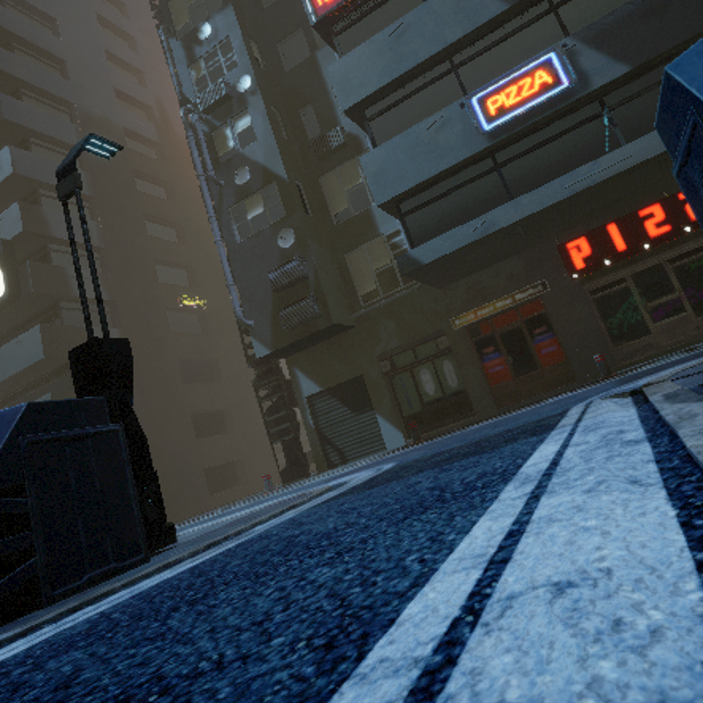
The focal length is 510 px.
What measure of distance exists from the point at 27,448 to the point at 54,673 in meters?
3.98

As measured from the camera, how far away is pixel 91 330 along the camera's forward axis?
7.95 meters

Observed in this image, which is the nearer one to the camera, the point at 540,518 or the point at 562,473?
the point at 540,518

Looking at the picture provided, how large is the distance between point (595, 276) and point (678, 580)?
13849 mm

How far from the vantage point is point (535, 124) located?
1119cm

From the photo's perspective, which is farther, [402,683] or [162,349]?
[162,349]

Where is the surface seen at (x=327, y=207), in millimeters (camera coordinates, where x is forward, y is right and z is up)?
(17206, -758, 5037)

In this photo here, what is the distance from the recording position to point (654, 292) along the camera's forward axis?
1280 cm

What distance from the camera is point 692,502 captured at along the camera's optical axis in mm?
1433

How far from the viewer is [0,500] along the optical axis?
5.28 meters

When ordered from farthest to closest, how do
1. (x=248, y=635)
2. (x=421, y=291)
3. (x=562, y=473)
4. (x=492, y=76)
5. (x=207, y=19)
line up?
(x=207, y=19) > (x=421, y=291) > (x=492, y=76) > (x=562, y=473) > (x=248, y=635)

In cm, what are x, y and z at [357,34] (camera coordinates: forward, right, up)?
(1368, 21, 908)

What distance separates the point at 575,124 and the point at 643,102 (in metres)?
1.47

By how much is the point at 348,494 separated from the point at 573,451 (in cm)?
320

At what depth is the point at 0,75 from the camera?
2552 centimetres

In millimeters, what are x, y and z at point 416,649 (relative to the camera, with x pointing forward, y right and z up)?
(1129, 144, -620)

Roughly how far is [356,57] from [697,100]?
12.7 meters

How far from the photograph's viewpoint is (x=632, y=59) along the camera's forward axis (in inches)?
395

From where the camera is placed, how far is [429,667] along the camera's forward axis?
3.38ft

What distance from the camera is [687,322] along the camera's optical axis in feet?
40.9

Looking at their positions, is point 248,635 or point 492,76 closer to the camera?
point 248,635

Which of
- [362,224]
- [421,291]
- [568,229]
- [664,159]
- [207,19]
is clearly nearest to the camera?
[664,159]

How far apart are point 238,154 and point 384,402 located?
31.7ft
